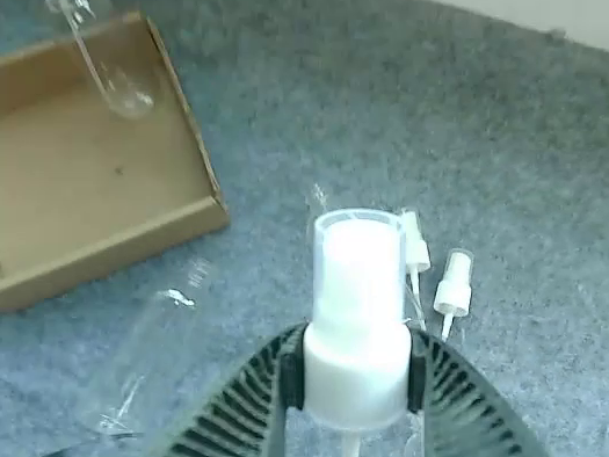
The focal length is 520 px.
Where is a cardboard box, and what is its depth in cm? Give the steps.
Pixel: (173, 225)
Edge pixels: (37, 45), (115, 269)
Apparent size = √((115 − 37)² + (269 − 45)²) = 237 px
Real size ≈ 15.5 cm
Depth = focal length × real size ÷ apparent size = 520 × 15.5 ÷ 237 = 34.0 cm
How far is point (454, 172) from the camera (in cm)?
37.2
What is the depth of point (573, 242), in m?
0.360
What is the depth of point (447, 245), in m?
0.356
